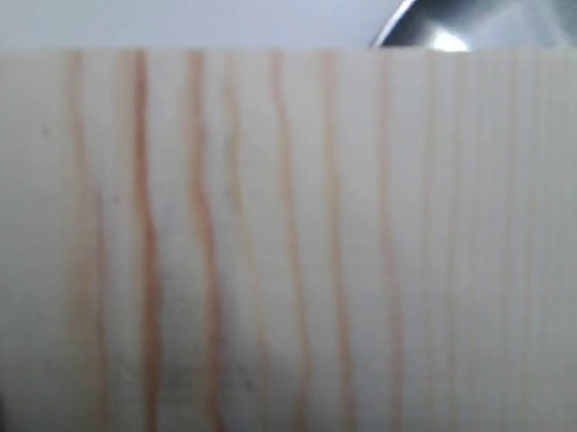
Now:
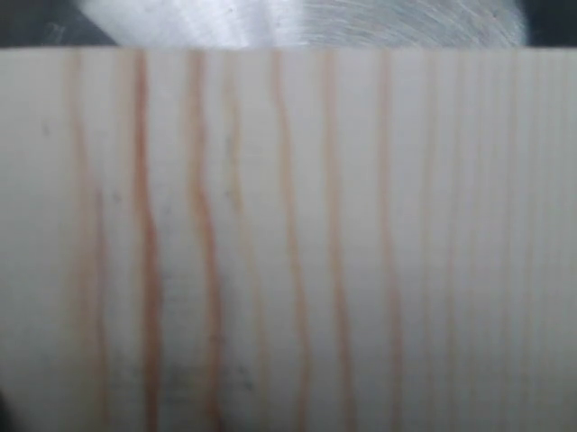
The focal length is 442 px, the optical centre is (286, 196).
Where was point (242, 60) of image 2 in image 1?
moved
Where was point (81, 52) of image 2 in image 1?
moved
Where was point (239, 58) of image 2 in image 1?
moved
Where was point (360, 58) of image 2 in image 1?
moved
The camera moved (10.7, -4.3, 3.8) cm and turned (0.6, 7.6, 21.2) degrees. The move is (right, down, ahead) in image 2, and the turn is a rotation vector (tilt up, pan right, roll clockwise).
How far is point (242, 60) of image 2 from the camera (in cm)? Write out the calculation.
In image 1: it moved, so can't triangulate
Depth ≈ 5.0 cm
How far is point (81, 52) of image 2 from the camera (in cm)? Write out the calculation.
In image 1: it moved, so can't triangulate
Depth ≈ 5.0 cm
